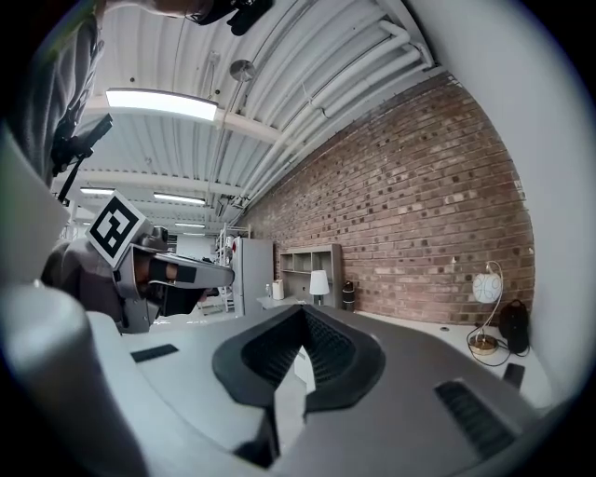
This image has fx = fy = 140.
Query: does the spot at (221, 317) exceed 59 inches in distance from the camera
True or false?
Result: True
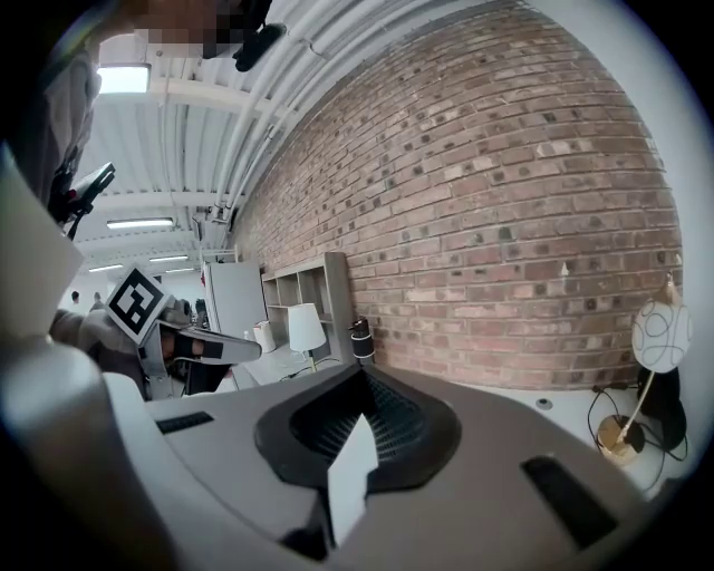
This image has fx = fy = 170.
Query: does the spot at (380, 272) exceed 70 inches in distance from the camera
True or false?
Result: False
